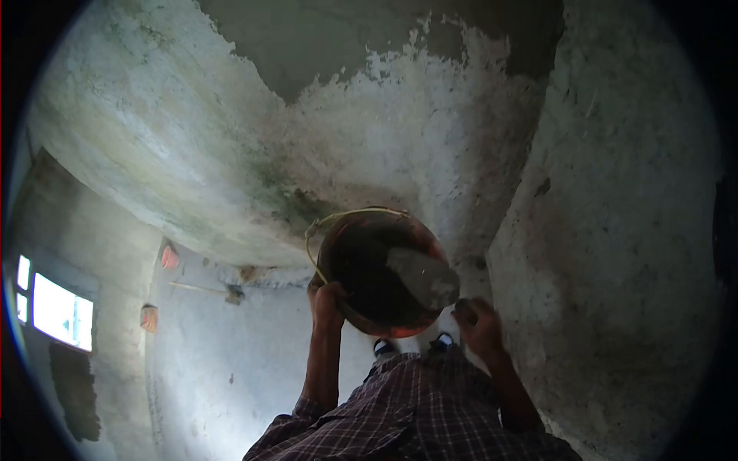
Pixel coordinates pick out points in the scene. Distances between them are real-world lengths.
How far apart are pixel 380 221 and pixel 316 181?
10.94 inches

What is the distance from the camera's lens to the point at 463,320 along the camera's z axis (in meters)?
0.41

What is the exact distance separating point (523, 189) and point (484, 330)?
47.8 centimetres

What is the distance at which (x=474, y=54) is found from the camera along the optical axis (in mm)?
308

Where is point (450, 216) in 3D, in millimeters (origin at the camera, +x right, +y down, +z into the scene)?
(311, -72, 867)

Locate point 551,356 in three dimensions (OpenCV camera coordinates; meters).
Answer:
(0.515, 0.342, 0.450)

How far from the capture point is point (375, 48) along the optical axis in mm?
327

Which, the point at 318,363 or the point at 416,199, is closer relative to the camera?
the point at 318,363

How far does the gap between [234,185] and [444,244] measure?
3.127ft

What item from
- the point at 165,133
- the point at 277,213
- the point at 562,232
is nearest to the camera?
the point at 562,232

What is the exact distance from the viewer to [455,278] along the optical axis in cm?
43.0

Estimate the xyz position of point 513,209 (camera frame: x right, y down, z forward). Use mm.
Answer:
(516, -89, 729)

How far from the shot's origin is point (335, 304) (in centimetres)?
41.1

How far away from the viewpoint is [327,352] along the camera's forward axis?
380mm

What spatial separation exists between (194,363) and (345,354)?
1.59 meters

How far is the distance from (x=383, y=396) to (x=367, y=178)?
1.859 ft

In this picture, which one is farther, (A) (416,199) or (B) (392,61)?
(A) (416,199)

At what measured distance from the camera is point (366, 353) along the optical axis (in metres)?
1.29

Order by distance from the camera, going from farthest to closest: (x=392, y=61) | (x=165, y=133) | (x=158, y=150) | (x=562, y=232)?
(x=158, y=150), (x=165, y=133), (x=562, y=232), (x=392, y=61)

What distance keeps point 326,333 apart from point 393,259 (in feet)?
0.61

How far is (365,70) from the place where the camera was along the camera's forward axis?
37.1cm

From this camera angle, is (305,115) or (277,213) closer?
(305,115)

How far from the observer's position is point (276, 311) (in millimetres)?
1590
